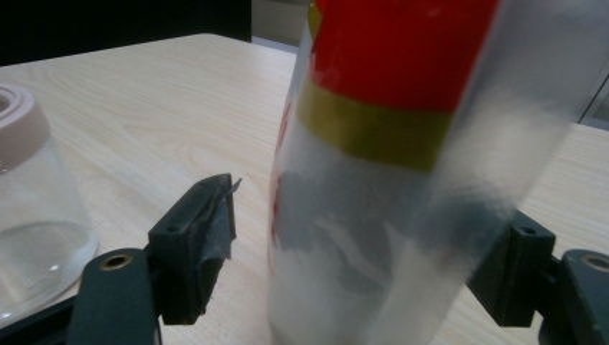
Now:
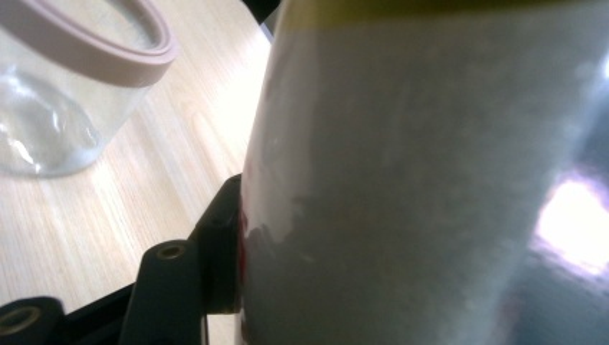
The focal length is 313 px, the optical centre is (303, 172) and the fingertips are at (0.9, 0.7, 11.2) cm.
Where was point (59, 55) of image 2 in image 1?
out of view
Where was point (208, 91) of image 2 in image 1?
[200, 123]
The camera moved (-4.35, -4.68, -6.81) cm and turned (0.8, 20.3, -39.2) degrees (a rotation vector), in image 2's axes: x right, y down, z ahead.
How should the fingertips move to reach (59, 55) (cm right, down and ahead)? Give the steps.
Match in image 1: out of view, so can't triangulate
Estimated depth ≈ 11.9 cm
Right of the camera = (x − centre x) × depth ÷ focal length = (59 − 303) × 11.9 ÷ 313 = -9.3 cm
Down from the camera = (y − centre y) × depth ÷ focal length = (55 − 172) × 11.9 ÷ 313 = -4.4 cm
From the fingertips = (right, down, depth) − fingertips = (-9.3, -4.4, 11.9) − (0.9, 0.7, 11.2) = (-10.2, -5.1, 0.7) cm
Between the fingers? no
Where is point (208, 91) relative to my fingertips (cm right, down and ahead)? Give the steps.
Match in image 1: (200, 123)
Lens distortion: small
Corrected for the turn = (200, 123) rotated by (-0.8, -20.3, 39.2) degrees = (133, 15)
Shift in y = 15 − 91 = -76 px
Pixels from centre = 15 − 172 = -157 px
Depth = (focal length × move down − pixels from centre × move ahead) ÷ shift = (313 × (-4.68) − (-157) × (-6.81)) ÷ (-76) = (-1464.84 − 1069.17) ÷ (-76) = -2534.01 ÷ (-76) = 33.3 cm
Right of the camera = (x − centre x) × depth ÷ focal length = (208 − 303) × 33.3 ÷ 313 = -10.1 cm
Down from the camera = (y − centre y) × depth ÷ focal length = (91 − 172) × 33.3 ÷ 313 = -8.6 cm
From the fingertips = (right, down, depth) − fingertips = (-10.1, -8.6, 33.3) − (0.9, 0.7, 11.2) = (-11.0, -9.3, 22.1) cm
Between the fingers? no
